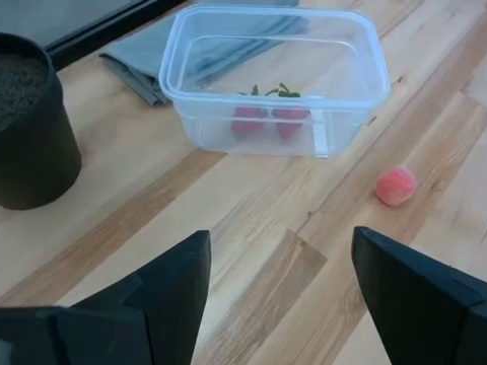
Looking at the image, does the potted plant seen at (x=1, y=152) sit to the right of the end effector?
No

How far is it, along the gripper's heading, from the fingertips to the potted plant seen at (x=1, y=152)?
11.0 cm

